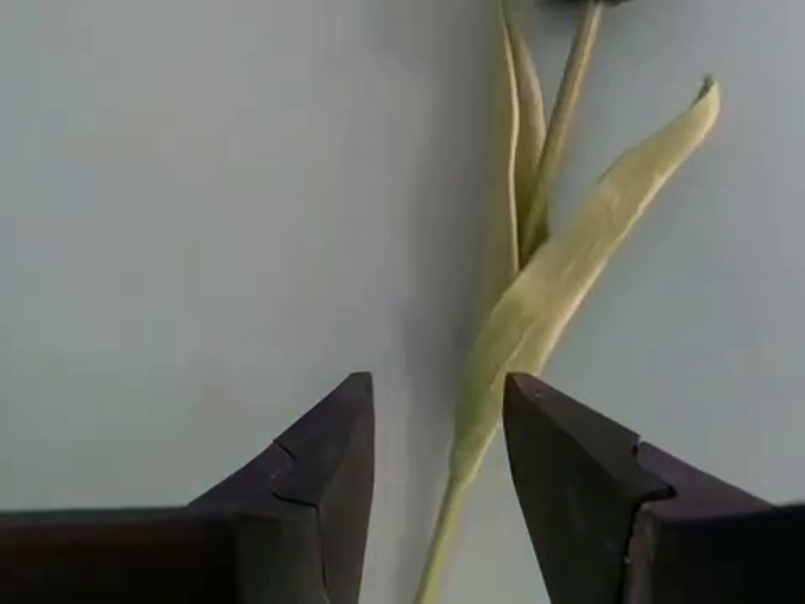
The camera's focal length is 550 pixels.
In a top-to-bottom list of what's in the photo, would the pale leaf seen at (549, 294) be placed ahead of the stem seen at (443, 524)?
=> yes
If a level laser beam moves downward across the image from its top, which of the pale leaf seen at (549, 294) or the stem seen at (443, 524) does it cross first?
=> the pale leaf
